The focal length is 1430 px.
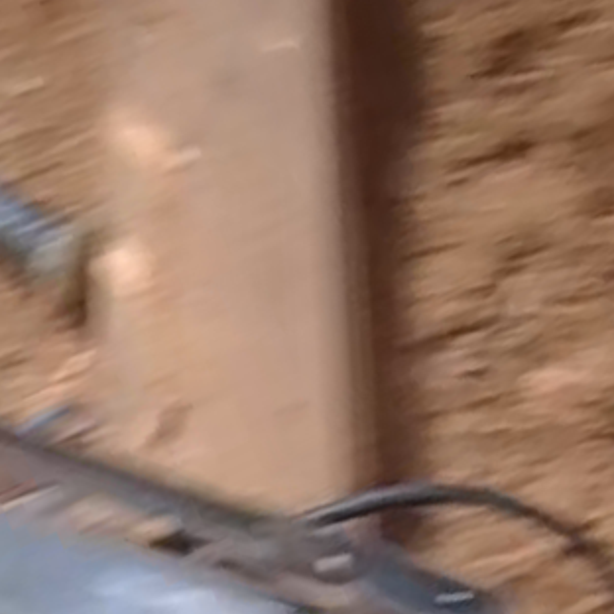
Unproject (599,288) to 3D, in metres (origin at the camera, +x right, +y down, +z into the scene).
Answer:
(0.142, -0.009, 0.690)

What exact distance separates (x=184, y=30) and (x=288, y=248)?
12.1 centimetres

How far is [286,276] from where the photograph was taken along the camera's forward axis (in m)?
0.643

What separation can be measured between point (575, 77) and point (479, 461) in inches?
8.00

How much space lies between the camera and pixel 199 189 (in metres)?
0.653

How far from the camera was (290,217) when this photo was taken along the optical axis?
0.646m

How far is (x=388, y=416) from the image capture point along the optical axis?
2.158 feet

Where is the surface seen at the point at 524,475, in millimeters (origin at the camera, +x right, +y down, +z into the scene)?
(100, 77, 664)

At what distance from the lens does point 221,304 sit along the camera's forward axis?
0.647m

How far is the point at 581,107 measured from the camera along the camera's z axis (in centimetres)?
69.9

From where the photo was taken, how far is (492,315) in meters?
0.690

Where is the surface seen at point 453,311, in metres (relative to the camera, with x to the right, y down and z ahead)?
(0.071, 0.002, 0.686)

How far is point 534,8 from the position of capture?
0.723 m

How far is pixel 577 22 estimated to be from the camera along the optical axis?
722 millimetres

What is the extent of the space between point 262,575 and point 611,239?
37.8 cm
